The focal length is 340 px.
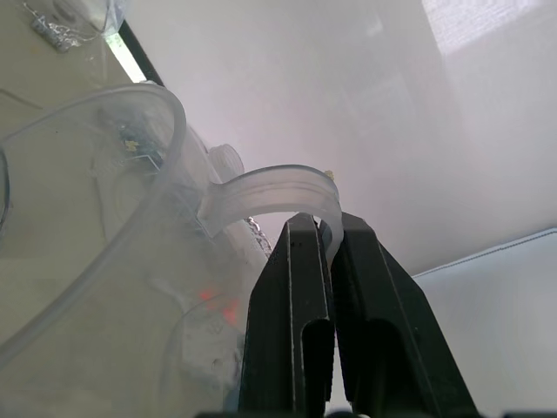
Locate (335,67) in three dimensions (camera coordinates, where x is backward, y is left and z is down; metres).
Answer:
(-0.670, -0.117, -0.276)

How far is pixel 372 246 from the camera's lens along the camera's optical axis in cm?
7.2

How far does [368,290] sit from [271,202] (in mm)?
28

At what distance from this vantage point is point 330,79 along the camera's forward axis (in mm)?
681

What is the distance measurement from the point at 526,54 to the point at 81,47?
72.8 centimetres

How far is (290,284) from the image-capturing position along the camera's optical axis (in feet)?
0.212

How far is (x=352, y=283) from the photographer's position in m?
0.065

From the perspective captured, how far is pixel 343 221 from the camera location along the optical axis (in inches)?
3.06

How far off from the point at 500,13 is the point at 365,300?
718 mm

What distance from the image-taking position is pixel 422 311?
0.062 metres

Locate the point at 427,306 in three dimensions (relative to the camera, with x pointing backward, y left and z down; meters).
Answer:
(-0.063, -0.028, 0.018)

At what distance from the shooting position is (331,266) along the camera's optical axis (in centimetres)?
7.6

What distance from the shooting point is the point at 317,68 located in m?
0.677

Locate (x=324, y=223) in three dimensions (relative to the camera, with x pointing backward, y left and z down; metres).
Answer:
(-0.077, -0.011, 0.003)

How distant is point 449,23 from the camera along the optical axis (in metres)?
0.595

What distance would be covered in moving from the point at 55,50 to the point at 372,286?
21.69 inches
